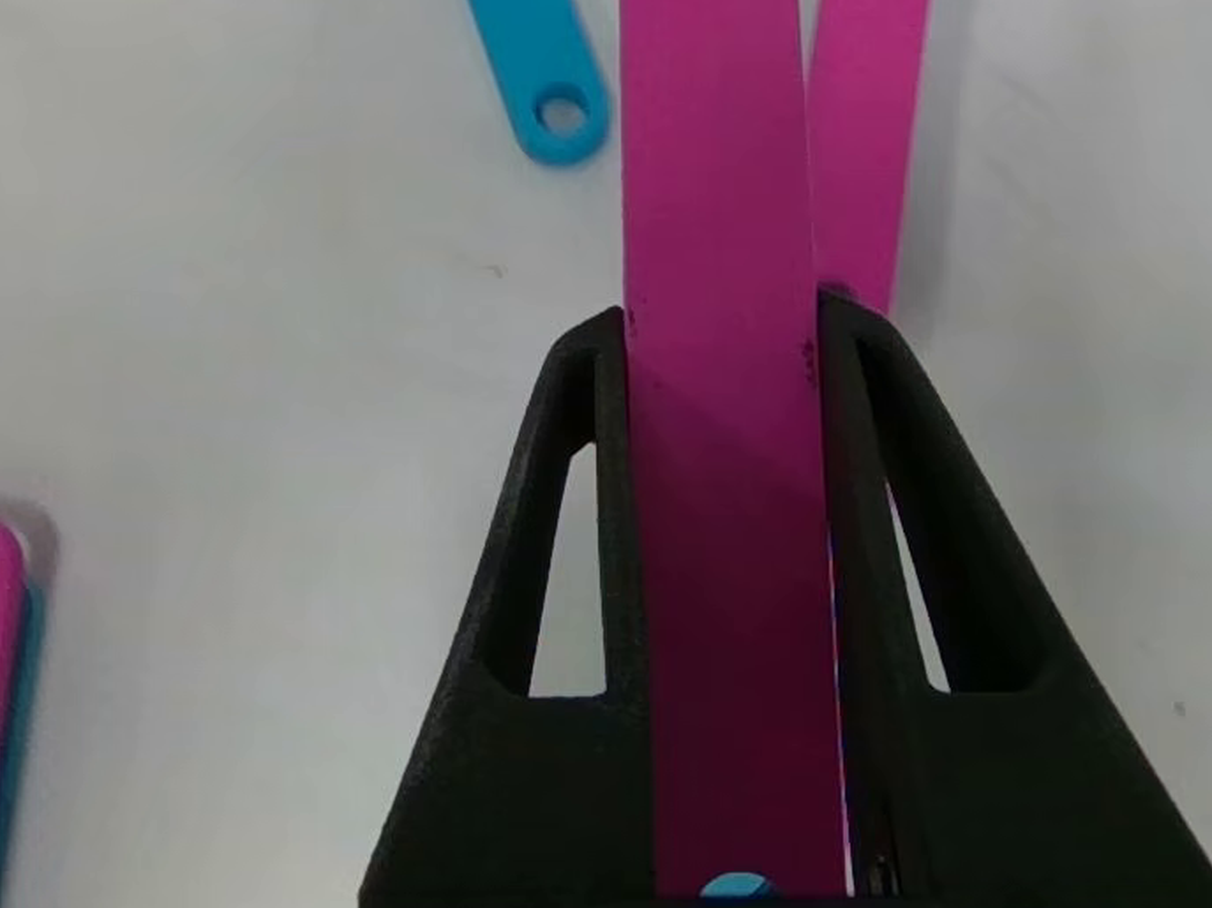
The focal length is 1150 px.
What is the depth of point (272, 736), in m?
0.19
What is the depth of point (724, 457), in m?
0.12
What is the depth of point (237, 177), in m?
0.21
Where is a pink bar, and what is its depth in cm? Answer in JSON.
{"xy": [717, 94], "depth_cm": 12.6}
